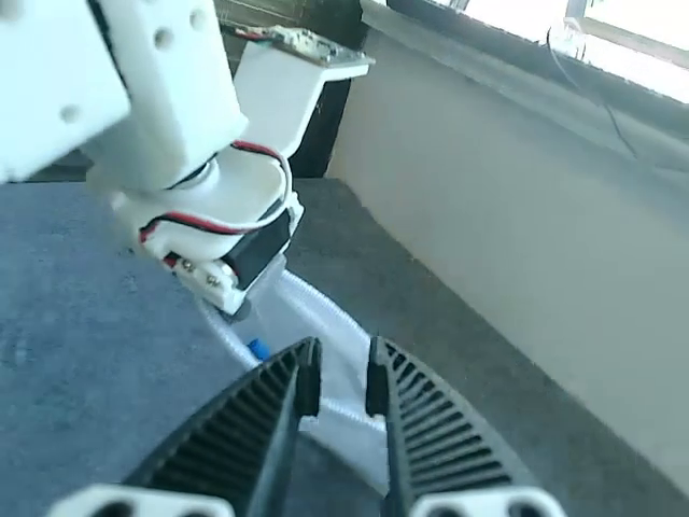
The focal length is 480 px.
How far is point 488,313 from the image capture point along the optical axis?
0.552 m

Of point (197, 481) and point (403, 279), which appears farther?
point (403, 279)

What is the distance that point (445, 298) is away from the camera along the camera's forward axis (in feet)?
1.909

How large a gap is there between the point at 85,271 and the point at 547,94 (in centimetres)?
44.7

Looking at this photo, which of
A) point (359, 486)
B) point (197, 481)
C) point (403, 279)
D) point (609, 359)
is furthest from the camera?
point (403, 279)

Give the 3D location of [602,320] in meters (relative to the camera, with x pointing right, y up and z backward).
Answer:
(0.228, -0.057, -0.455)

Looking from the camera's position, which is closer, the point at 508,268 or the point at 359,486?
the point at 359,486

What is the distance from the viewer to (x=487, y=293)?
21.60 inches

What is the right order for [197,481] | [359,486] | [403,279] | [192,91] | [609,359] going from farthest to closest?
[403,279] → [609,359] → [359,486] → [192,91] → [197,481]

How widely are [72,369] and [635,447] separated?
0.487 metres

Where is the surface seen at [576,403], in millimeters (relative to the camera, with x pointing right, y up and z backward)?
(220, -146, -493)

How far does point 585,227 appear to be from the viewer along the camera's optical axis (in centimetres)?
45.2

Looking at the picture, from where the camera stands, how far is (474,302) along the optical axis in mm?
564

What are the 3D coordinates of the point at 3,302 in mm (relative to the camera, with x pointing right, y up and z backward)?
(-286, -35, -391)

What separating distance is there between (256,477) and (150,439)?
0.975ft

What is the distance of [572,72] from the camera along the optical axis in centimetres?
40.9

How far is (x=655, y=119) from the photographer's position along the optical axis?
1.221ft

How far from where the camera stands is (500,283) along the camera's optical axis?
0.534 m

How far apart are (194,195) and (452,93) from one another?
0.408 metres

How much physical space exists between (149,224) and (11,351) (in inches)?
9.63

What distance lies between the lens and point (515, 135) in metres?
0.488

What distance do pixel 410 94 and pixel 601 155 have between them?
24.4 centimetres

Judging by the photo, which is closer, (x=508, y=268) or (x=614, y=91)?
(x=614, y=91)
